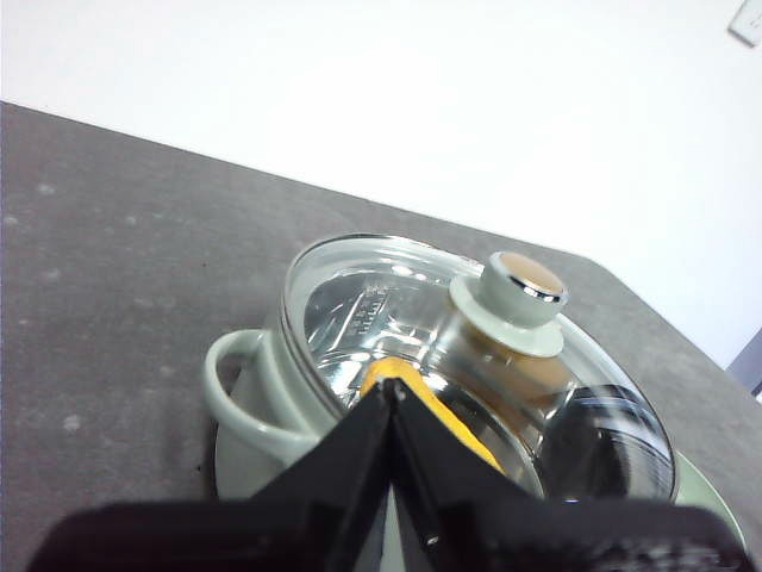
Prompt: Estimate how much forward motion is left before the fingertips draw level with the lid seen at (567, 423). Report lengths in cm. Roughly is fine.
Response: 19 centimeters.

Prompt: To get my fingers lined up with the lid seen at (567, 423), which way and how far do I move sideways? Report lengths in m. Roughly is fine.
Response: 0.12 meters right.

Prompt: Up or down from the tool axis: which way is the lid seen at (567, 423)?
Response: Down.

